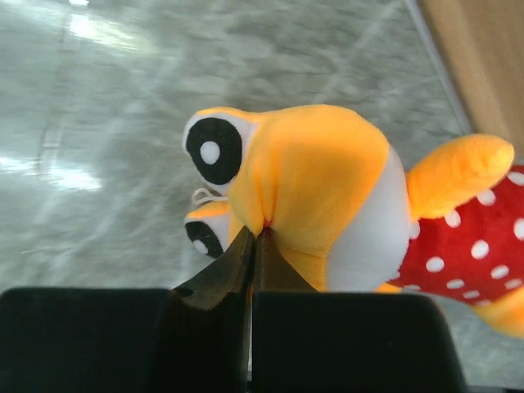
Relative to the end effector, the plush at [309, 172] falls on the right.
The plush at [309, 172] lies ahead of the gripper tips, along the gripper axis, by 0.7 centimetres.
